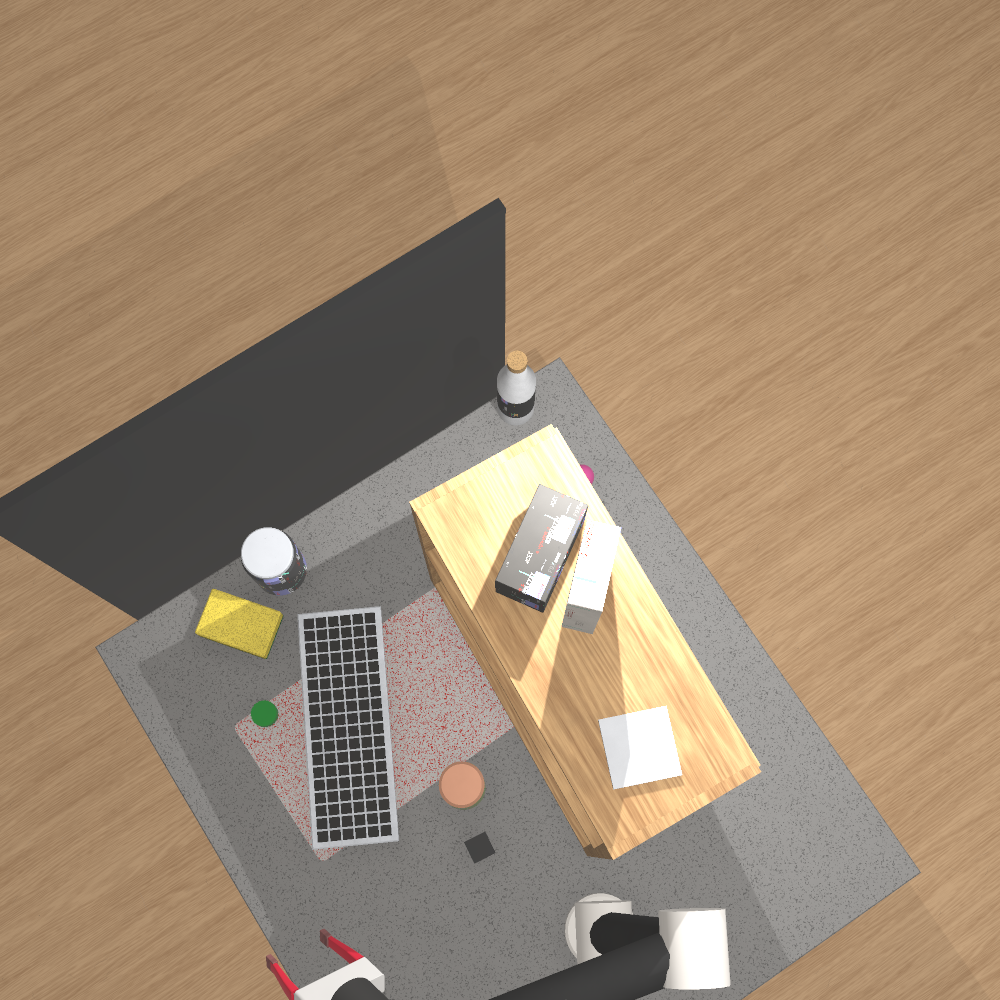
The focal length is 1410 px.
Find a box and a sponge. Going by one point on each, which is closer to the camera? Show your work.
Box: pixel (541, 548), depth ≈ 162.9 cm
Sponge: pixel (239, 623), depth ≈ 217.4 cm
Depths: 162.9 < 217.4
Closer to the camera: box
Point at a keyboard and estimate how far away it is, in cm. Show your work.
Location: (347, 728)
Opposite edges: (337, 610), (355, 845)
Size in the image = √((355 − 337)² + (845 − 610)²) = 236 px
Real size ≈ 35.7 cm
Distance from the camera = focal length × real size ÷ size in the image = 1410 × 35.7 ÷ 236 = 213.3 cm
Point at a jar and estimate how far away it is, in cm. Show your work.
Location: (273, 561)
Opposite edges: (251, 577), (295, 544)
Size in the image = √((295 − 251)² + (577 − 544)²) = 55 px
Real size ≈ 8.1 cm
Distance from the camera = focal length × real size ÷ size in the image = 1410 × 8.1 ÷ 55 = 207.7 cm
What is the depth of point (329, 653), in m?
2.180
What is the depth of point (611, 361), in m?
3.057
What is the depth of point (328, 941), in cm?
195.8
